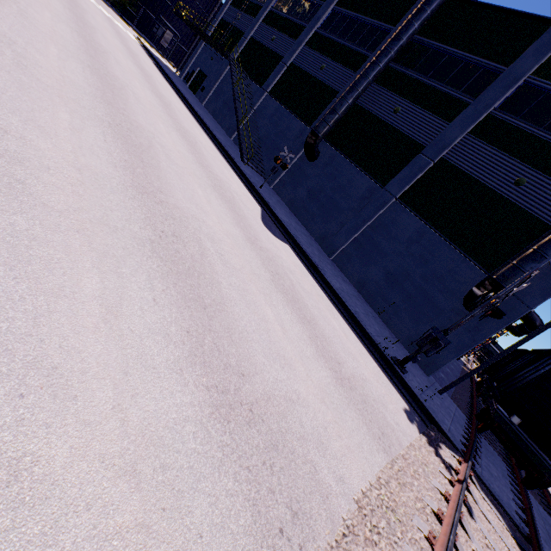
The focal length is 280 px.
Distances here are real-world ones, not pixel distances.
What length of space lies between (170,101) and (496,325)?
22.0 metres

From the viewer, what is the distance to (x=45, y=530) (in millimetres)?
1792

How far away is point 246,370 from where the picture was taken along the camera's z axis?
14.3 feet

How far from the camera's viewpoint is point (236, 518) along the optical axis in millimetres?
2680

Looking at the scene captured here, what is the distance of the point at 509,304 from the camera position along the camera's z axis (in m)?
11.6

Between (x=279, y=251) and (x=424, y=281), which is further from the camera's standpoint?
(x=424, y=281)

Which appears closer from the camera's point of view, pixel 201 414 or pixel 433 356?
pixel 201 414

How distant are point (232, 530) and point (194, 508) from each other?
44 cm

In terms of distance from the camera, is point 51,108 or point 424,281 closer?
point 51,108

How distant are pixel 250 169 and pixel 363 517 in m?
19.9

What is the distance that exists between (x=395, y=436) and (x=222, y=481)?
527cm

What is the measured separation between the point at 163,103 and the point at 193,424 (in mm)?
17500

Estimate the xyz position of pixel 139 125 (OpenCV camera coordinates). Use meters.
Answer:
(-4.65, -5.12, 9.39)

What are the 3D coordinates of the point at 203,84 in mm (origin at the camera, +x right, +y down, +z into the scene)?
(-7942, -21068, 30438)

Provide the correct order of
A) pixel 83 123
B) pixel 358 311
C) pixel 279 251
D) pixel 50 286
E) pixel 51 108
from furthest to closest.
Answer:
pixel 358 311 → pixel 279 251 → pixel 83 123 → pixel 51 108 → pixel 50 286

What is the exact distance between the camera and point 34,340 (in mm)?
2521

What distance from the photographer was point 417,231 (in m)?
14.5

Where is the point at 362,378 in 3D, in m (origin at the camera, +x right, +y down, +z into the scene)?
(2.38, 2.83, 7.57)

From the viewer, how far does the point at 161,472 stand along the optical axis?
8.21 feet

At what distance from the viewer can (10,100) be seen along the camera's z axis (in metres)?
4.98

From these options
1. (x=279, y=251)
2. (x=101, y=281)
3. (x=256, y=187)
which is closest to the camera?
(x=101, y=281)

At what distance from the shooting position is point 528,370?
12.8 m

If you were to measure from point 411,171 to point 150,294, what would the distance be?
15614 millimetres
